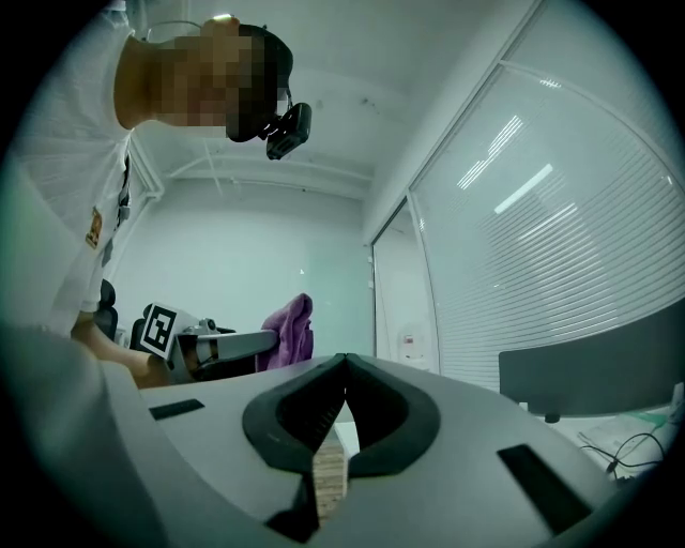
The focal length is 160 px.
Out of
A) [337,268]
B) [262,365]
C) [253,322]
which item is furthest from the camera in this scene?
[337,268]

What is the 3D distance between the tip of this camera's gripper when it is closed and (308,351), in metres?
0.117

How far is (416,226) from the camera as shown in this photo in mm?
1206

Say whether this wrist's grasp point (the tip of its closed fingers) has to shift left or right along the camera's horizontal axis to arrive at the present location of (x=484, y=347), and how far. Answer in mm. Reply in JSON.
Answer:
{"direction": "right", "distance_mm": 644}

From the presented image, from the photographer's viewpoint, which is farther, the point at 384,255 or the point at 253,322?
the point at 384,255

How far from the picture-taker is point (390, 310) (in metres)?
2.143

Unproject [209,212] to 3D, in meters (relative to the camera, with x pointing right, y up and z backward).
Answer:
(-2.006, 0.920, -1.897)

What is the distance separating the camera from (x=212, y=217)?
1.882 metres

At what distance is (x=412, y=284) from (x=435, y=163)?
1321 mm

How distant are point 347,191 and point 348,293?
1.739m

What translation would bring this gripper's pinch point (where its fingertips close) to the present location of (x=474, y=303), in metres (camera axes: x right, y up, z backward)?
(0.647, -0.090, -0.556)

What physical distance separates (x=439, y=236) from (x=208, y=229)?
8.802 ft

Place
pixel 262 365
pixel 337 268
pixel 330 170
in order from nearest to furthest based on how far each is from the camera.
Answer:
pixel 262 365, pixel 337 268, pixel 330 170

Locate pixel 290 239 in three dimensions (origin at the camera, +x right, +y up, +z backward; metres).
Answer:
(-0.702, 0.458, -2.020)

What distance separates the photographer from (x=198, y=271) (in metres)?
1.596

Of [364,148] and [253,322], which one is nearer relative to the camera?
[253,322]

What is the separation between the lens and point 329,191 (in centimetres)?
248.3

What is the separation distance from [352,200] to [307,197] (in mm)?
740

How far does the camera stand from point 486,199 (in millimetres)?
634

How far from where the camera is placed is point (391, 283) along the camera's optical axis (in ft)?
6.902

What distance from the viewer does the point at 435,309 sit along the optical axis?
91.9 centimetres

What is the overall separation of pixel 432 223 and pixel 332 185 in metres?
1.959

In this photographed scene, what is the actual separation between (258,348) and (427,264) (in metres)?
1.117

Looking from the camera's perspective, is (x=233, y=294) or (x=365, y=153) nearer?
(x=233, y=294)

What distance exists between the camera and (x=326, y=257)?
79.69 inches

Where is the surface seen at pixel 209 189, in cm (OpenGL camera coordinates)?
(-224.8, 140.5, -203.7)

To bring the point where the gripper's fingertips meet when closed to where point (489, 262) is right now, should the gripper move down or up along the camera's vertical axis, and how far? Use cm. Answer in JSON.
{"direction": "up", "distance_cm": 10.8}
